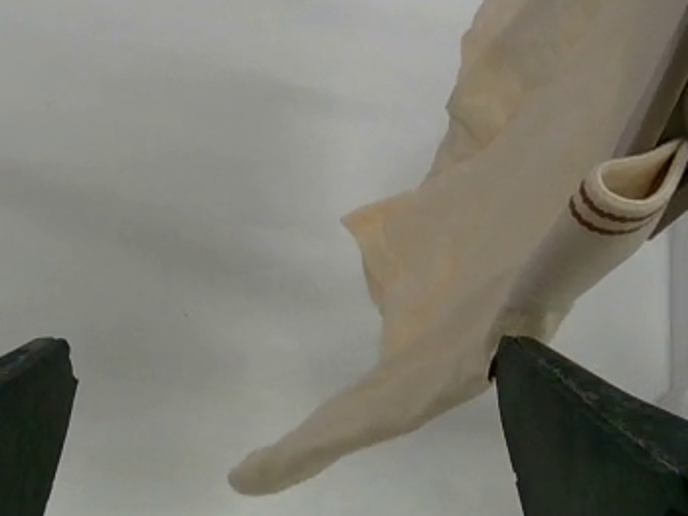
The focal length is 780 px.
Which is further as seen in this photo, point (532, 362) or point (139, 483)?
point (139, 483)

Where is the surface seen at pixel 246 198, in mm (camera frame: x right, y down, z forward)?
(-64, -38, 504)

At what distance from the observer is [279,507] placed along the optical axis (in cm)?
42.6

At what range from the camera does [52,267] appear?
0.436m

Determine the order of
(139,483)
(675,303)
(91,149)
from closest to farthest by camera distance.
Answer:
(139,483)
(91,149)
(675,303)

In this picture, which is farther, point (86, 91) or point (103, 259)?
point (86, 91)

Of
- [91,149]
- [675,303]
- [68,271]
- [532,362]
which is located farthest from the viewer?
[675,303]

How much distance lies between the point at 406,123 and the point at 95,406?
1.010ft

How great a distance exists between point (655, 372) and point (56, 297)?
1.356 feet

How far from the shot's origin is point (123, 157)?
48.4 centimetres

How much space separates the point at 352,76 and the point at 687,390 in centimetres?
33.0

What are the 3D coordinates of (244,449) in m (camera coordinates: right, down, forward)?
(-0.056, 0.108, 0.432)

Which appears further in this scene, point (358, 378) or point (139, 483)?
point (358, 378)

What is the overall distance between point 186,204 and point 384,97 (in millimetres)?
186

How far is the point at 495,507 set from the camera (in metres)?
0.474

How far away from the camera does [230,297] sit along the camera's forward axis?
1.540ft

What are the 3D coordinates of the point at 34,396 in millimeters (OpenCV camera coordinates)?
(-53, 24, 130)

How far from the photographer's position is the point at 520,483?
13.7 cm

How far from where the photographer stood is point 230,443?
0.431 metres

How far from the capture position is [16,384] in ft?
0.400

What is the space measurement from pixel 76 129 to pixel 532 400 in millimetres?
416

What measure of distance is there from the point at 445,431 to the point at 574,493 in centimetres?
38.4

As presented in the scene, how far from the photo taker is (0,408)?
0.116 m
